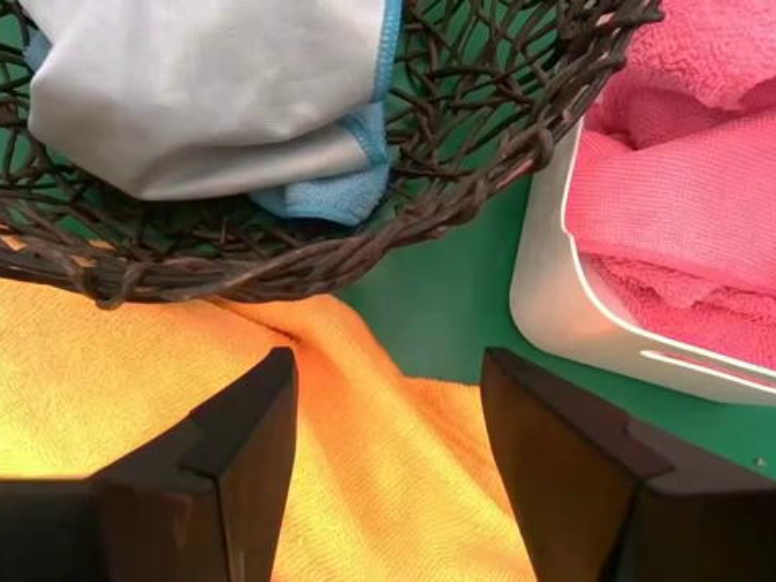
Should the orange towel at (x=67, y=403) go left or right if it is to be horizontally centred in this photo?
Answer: Right
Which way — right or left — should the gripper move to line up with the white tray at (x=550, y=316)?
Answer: Right
